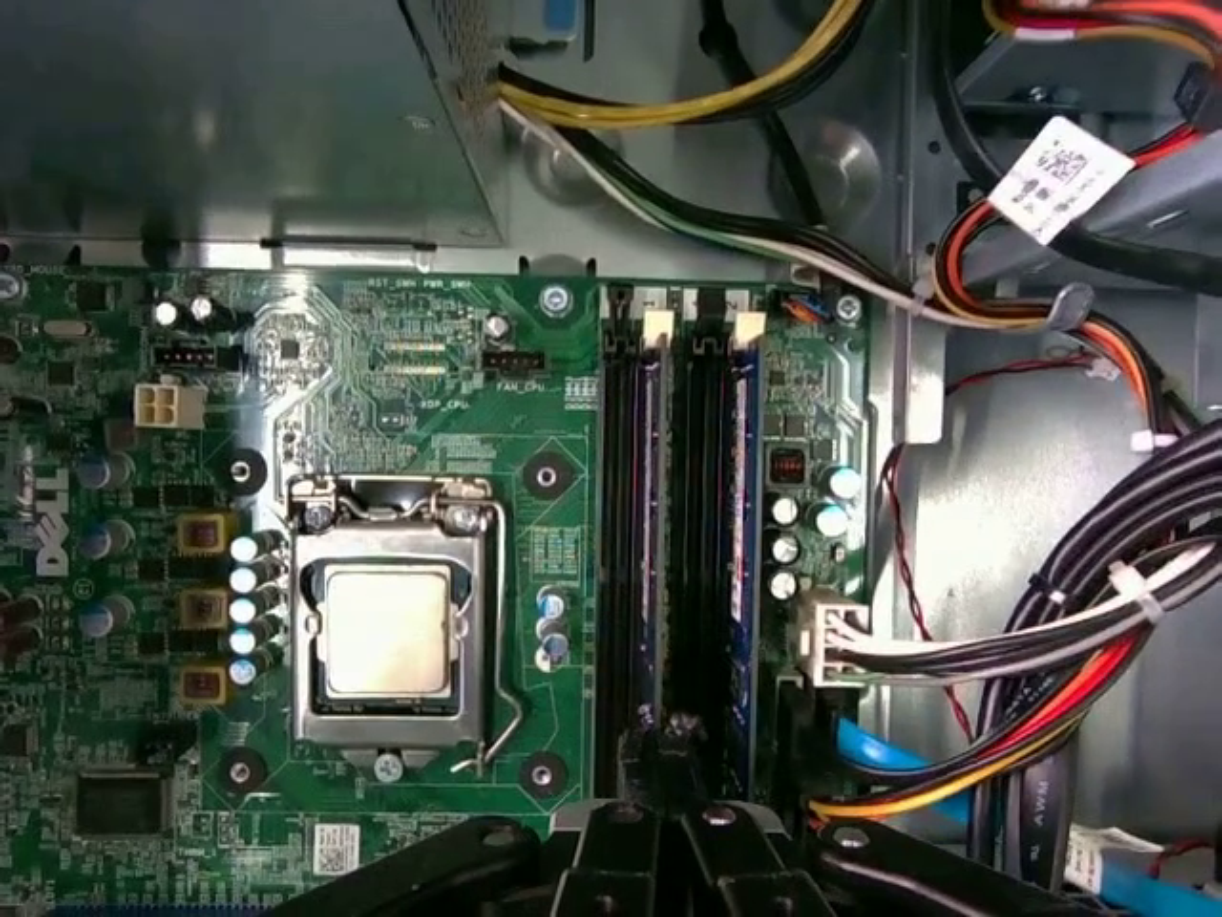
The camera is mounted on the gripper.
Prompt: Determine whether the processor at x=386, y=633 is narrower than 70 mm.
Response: yep

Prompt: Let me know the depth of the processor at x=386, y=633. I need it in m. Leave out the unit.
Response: 0.182

